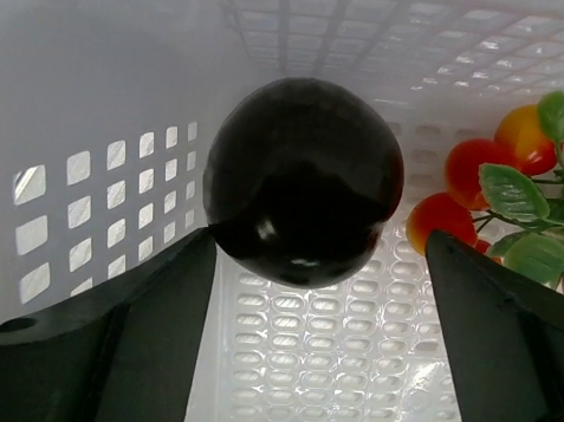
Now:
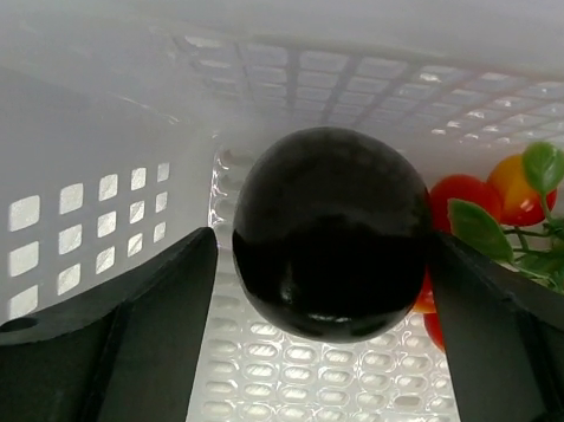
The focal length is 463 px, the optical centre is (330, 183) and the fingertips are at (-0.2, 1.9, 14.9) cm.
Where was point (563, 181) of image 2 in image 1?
out of view
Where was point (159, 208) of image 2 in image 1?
[189, 167]
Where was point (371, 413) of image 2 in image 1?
[393, 359]
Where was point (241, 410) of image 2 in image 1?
[270, 360]
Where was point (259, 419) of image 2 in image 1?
[287, 367]
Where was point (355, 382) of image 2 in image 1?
[377, 330]
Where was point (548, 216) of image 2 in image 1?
[561, 163]
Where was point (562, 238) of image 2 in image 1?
out of view
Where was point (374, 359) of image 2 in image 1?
[395, 308]
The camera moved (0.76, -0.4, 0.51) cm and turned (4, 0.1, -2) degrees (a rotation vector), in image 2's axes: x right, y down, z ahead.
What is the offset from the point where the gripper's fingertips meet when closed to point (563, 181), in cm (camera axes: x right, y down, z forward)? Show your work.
Match in image 1: out of view, so can't triangulate
Depth by eye ≈ 16.1 cm
Right of the camera = (x - centre x) · depth / focal length = (563 - 330) · 16.1 / 463 = 8.1 cm
Down from the camera = (y - centre y) · depth / focal length = (181 - 183) · 16.1 / 463 = -0.1 cm
From the fingertips = (right, down, depth) - fingertips = (8.1, -0.1, 16.1) - (-0.2, 1.9, 14.9) = (8.3, -2.0, 1.2) cm
Between the fingers? no
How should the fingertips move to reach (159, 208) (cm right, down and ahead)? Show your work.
Match in image 1: (189, 167)
Lens distortion: small
With the camera's turn undone = (189, 167) rotated by (-4, -0.1, 2) degrees = (188, 194)
Disparity in x = 188 - 159 = 29 px
Pixels from centre = 188 - 330 = -142 px
Depth = (focal length · move right - pixels from centre · move ahead) / disparity = (463 · 0.76 - (-142) · 0.51) / 29 = (351.88 - (-72.42)) / 29 = 424.3 / 29 = 14.6 cm
Right of the camera = (x - centre x) · depth / focal length = (159 - 330) · 14.6 / 463 = -5.4 cm
Down from the camera = (y - centre y) · depth / focal length = (208 - 183) · 14.6 / 463 = 0.8 cm
From the fingertips = (right, down, depth) - fingertips = (-5.4, 0.8, 14.6) - (-0.2, 1.9, 14.9) = (-5.2, -1.1, -0.3) cm
Between the fingers? no
